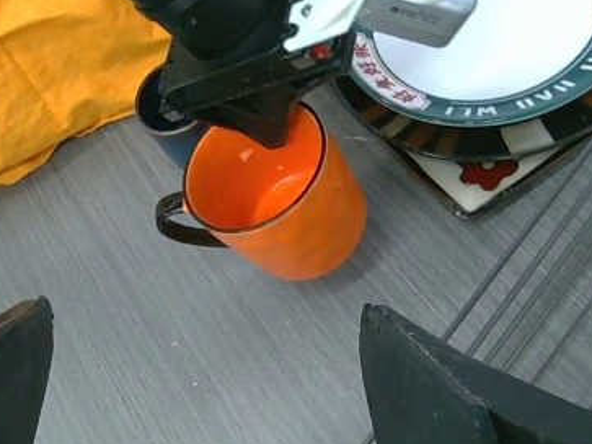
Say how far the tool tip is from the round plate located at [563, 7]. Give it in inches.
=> 15.6
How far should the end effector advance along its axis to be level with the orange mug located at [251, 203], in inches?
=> 8.1
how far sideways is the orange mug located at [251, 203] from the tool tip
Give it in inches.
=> right by 1.1
